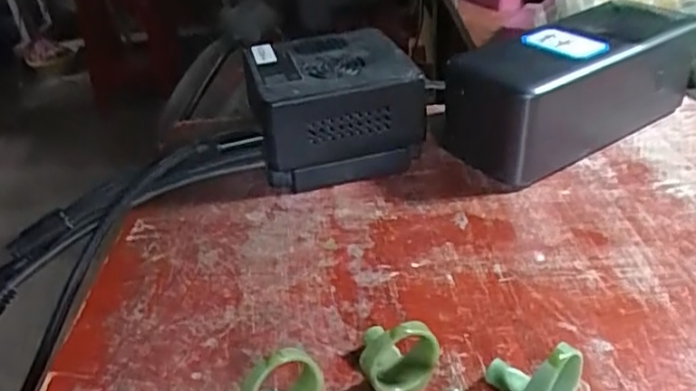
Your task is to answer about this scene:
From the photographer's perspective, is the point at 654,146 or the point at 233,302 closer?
the point at 233,302

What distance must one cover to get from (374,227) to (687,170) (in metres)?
0.149

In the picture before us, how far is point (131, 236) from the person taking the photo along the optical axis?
0.868 ft

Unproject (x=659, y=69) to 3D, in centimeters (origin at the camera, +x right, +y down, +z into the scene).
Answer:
(14.9, -6.1, 29.0)

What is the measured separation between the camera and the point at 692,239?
0.789ft

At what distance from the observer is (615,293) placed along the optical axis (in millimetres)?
218

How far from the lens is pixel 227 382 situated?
19.6 cm

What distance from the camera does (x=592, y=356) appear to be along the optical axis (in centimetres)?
19.5

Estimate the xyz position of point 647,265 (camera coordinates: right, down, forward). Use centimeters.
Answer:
(11.4, 2.7, 23.0)

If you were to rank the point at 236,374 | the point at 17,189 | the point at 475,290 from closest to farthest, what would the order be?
1. the point at 236,374
2. the point at 475,290
3. the point at 17,189

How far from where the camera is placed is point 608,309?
212 mm

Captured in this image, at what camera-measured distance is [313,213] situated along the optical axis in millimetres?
272

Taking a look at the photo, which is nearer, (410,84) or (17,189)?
(410,84)

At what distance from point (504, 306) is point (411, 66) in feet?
0.383

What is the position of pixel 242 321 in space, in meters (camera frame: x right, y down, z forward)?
(-0.039, 0.047, 0.219)

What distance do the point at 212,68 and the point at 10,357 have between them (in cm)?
77.8

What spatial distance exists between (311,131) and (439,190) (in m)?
0.066

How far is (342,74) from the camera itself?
278 millimetres

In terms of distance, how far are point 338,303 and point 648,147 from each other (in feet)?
0.592

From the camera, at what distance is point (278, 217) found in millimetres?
272

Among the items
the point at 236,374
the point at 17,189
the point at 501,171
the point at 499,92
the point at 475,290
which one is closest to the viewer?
the point at 236,374

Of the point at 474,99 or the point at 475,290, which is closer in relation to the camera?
the point at 475,290

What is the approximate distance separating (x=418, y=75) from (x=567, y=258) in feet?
0.330
